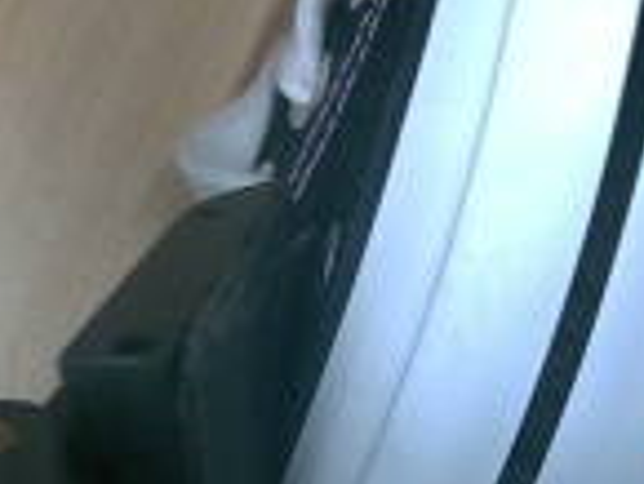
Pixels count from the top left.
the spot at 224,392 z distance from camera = 3.1 inches.
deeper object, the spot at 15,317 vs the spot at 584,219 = The spot at 15,317.
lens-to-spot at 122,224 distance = 5.7 inches.
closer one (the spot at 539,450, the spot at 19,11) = The spot at 539,450.
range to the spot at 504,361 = 2.9 inches.
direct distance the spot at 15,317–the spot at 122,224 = 0.8 inches.
